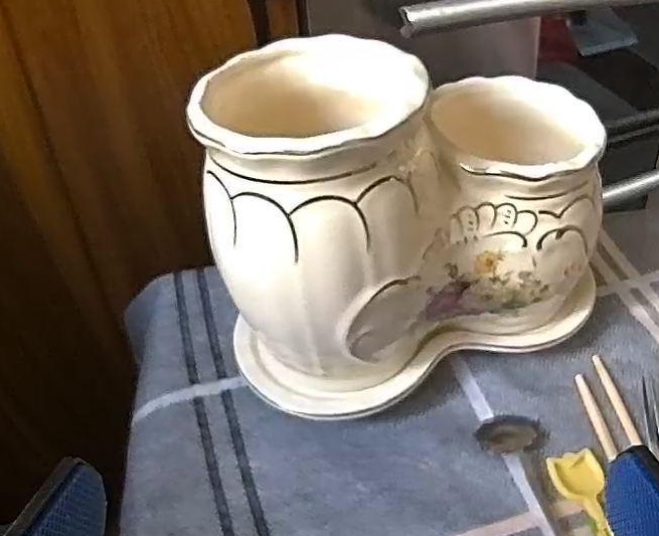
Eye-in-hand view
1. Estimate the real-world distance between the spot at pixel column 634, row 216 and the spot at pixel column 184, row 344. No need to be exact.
11 inches.
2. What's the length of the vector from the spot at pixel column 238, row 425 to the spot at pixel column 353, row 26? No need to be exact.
11 inches.
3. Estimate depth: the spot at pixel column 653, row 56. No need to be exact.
21 inches.
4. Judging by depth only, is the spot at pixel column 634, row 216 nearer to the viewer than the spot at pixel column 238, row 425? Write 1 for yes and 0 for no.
0
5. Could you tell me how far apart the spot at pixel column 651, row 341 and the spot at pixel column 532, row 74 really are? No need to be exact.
11 inches.
